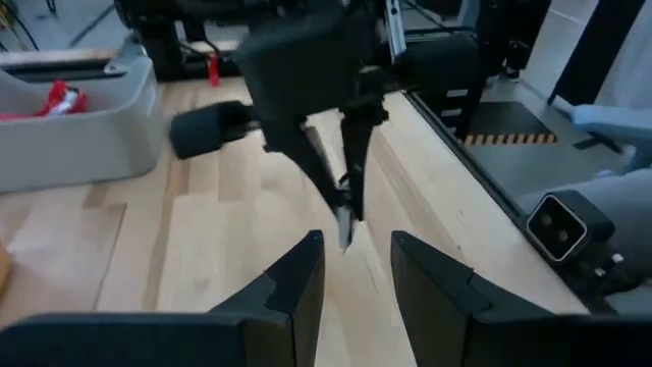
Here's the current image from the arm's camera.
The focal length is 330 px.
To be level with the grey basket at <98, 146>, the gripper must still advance 0.212 m.
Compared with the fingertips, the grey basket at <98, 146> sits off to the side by 0.233 m to the left.
